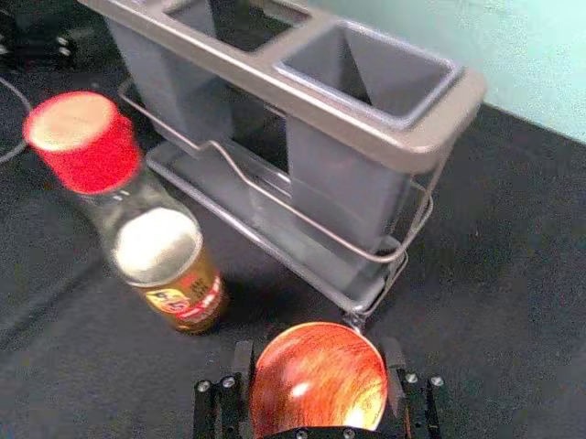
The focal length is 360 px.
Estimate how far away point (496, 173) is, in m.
0.33
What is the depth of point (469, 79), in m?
0.15
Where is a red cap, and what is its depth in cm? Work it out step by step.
Position in the image: (78, 132)
Edges: (52, 168), (119, 112)
Apparent size = √((119 - 52)² + (168 - 112)²) = 87 px
Physical size ≈ 2.9 cm
Distance from the camera = focal length × physical size / apparent size = 360 × 2.9 / 87 = 12.0 cm
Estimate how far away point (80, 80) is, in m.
0.41
